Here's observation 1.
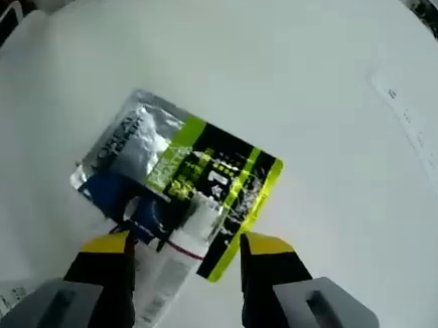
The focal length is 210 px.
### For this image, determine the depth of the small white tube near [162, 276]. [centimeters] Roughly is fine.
Close to 13 centimetres.

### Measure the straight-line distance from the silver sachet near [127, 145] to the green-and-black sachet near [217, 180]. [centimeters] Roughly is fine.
Straight line: 9 centimetres.

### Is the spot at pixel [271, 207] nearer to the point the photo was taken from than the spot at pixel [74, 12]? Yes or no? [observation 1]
Yes.

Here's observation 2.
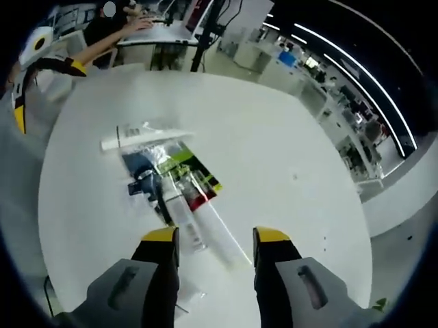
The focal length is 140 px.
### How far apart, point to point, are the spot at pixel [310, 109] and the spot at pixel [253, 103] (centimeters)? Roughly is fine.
About 143 centimetres, straight-line.

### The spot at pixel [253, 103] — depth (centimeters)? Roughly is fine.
Approximately 48 centimetres.

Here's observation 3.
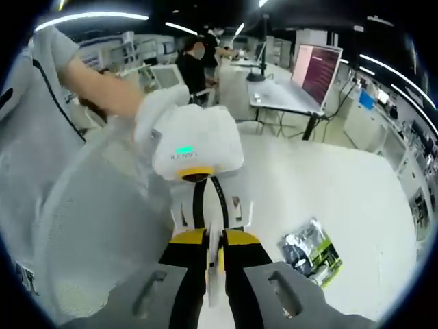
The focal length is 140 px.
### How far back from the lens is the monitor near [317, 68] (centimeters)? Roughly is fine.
Its depth is about 34 centimetres.

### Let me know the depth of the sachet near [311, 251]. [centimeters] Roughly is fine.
Maybe 21 centimetres.

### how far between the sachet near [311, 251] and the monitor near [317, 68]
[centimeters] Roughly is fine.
Close to 56 centimetres.

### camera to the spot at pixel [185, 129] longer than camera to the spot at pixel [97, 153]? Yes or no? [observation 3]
No.

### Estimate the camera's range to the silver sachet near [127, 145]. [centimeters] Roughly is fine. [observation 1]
Its depth is about 18 centimetres.

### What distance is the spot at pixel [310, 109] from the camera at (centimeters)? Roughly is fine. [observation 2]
The spot at pixel [310, 109] sits about 139 centimetres away.

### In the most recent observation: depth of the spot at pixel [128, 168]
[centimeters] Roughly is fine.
About 26 centimetres from the camera.

